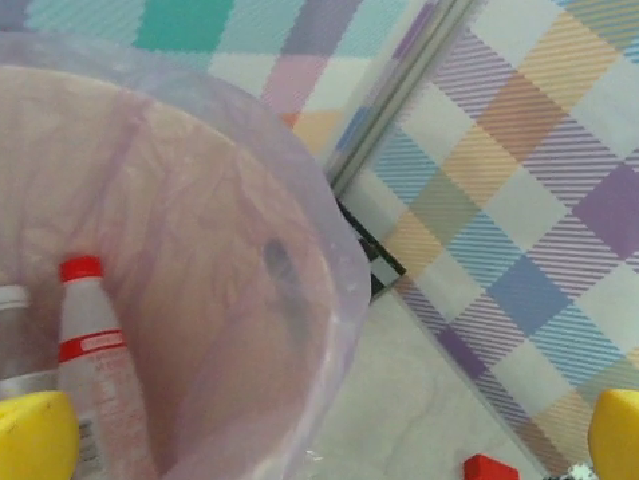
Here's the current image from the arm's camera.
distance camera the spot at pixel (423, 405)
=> 67.3 cm
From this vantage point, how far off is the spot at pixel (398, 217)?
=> 84.4 cm
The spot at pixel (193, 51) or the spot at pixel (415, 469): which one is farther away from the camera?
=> the spot at pixel (415, 469)
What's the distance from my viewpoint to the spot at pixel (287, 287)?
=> 31.1 cm
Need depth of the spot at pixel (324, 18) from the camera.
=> 56.9 cm
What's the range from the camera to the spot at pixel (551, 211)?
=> 68.4 cm
